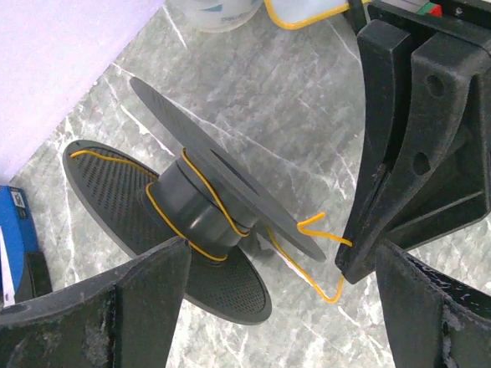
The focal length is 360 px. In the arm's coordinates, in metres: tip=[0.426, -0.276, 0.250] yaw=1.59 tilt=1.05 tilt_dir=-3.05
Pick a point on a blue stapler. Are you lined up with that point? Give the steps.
Blue stapler: pixel (12, 276)
Where the gripper would land, going straight down: (320, 254)
Error right in the image ≈ -0.336 m
Error up in the image ≈ -0.027 m
Image right, in the arm's axes = (cos(yaw), sin(yaw)) = (cos(1.59), sin(1.59)) = (-0.019, 1.000)
Image up, in the arm's axes = (-sin(yaw), cos(yaw)) = (-1.000, -0.019)
Move = error right × image right + error up × image up = -0.336 × (-0.019, 1.000) + (-0.027) × (-1.000, -0.019) = (0.033, -0.335) m
New position = tip + move = (0.426, -0.276) + (0.033, -0.335) = (0.459, -0.611) m
Distance to move = √(0.033² + (-0.335)²) = 0.337 m
Lined up (within 0.02 m)? 0.337 ≥ 0.02, so no
